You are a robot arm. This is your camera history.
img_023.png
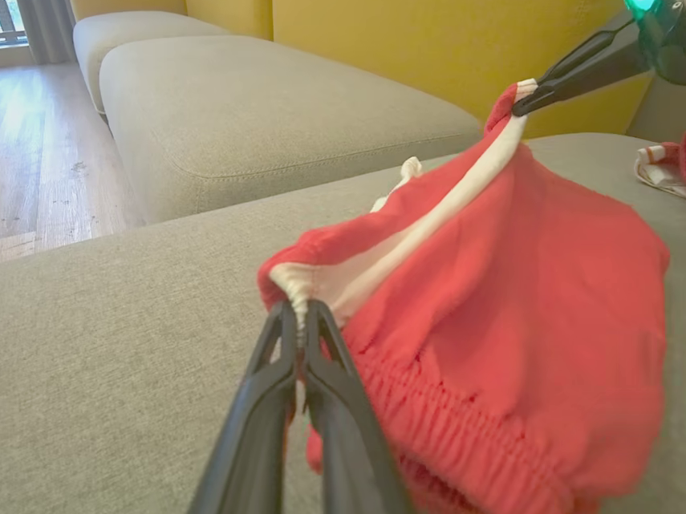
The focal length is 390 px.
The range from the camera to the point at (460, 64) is 78.9 cm.
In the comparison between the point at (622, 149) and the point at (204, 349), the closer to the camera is the point at (204, 349).
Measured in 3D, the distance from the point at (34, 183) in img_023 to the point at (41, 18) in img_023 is 225.2 cm.
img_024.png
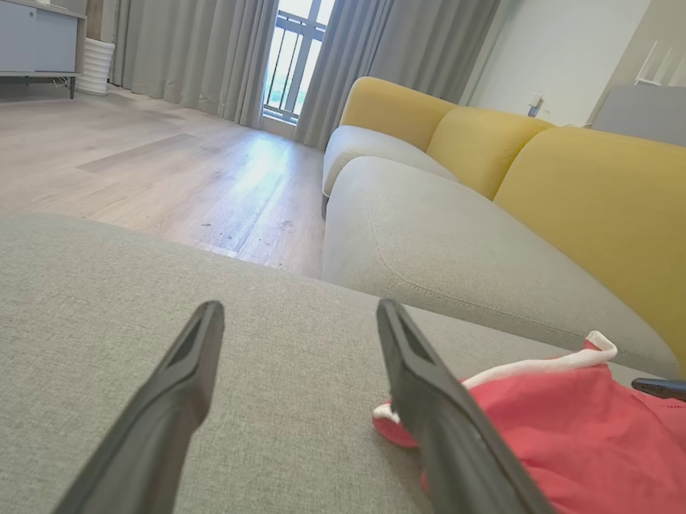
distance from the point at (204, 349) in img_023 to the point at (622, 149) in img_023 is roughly 57.3 cm
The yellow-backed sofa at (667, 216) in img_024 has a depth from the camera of 87.0 cm.
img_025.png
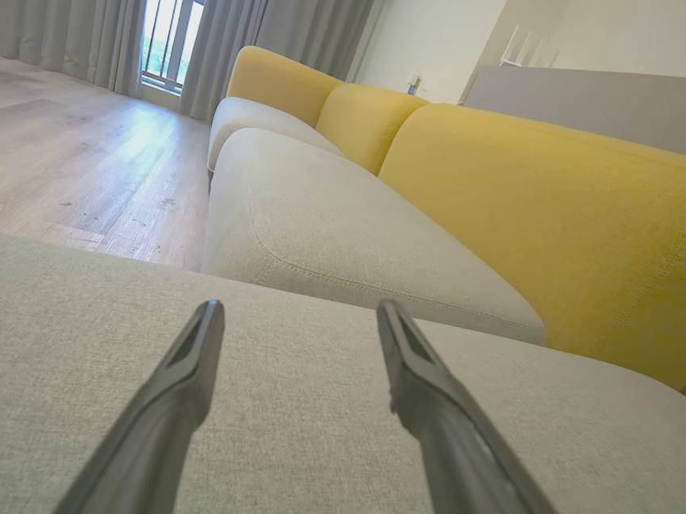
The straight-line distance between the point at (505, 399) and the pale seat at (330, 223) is 39.8 cm.
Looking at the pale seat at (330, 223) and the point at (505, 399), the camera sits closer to the point at (505, 399).
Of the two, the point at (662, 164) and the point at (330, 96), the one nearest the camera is the point at (662, 164).
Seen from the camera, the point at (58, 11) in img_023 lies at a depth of 253.0 cm.
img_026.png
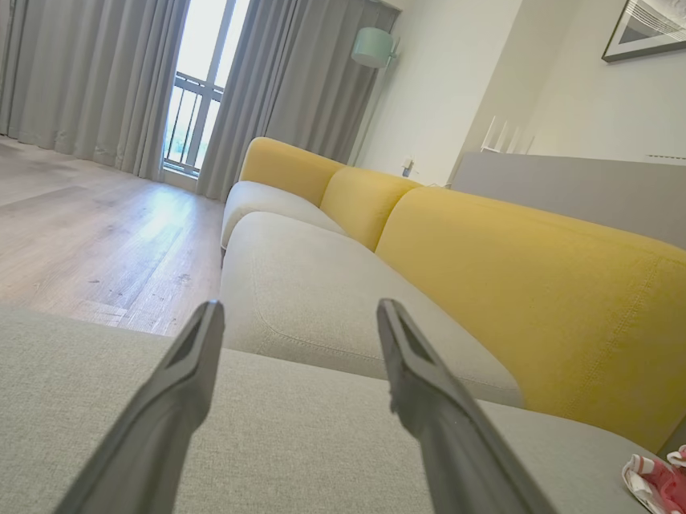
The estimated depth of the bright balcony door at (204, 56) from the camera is 339.3 cm.
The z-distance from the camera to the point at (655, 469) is 42.1 cm.
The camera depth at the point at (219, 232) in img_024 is 131.6 cm.
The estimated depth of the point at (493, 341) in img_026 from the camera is 94.2 cm.
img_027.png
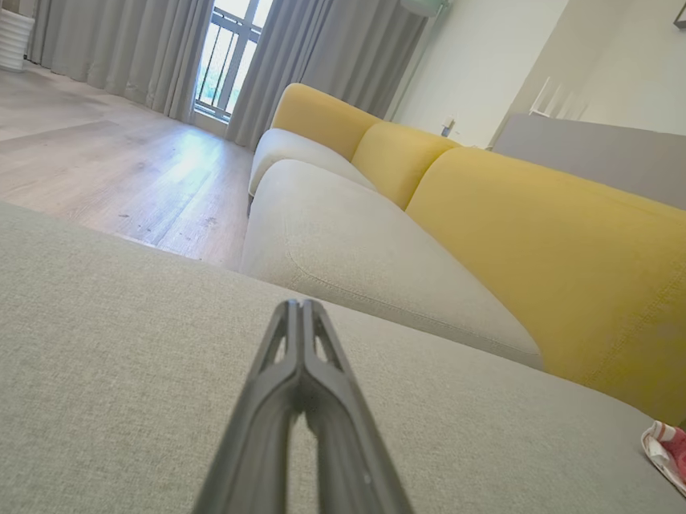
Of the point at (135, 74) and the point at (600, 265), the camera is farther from the point at (135, 74).
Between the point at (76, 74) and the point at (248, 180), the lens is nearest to the point at (248, 180).
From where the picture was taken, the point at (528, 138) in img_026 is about 197.1 cm away.
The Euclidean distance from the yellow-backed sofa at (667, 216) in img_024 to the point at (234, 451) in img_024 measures 101.0 cm.
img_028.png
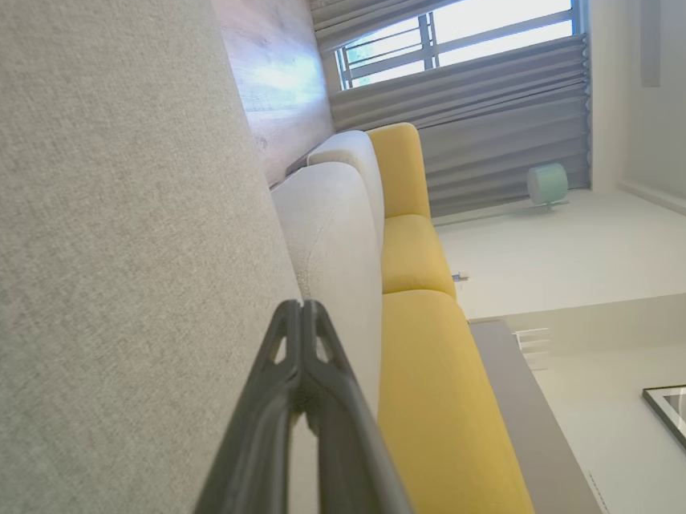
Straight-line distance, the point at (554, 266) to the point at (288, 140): 167.1 cm.
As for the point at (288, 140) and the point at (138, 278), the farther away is the point at (288, 140).
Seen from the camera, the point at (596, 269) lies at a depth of 227.6 cm.
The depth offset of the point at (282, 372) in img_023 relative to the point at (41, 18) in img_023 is -241.5 cm.
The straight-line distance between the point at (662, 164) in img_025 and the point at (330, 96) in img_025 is 212.1 cm.
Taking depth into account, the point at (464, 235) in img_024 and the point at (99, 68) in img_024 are 290.6 cm apart.
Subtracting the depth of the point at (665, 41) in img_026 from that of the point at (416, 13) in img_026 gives 173.2 cm.
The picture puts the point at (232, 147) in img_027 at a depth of 324.9 cm.
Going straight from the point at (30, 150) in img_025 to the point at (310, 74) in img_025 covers 172.1 cm.
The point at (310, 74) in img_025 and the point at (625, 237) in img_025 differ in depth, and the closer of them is the point at (625, 237) in img_025.
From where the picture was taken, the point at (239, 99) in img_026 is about 338.8 cm away.
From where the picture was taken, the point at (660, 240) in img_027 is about 74.5 cm away.
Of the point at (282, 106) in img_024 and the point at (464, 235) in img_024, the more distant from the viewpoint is the point at (282, 106) in img_024.
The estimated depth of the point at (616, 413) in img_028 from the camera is 165.6 cm.
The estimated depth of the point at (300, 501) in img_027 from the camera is 19.2 cm.
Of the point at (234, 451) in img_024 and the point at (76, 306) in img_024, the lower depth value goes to the point at (234, 451) in img_024.
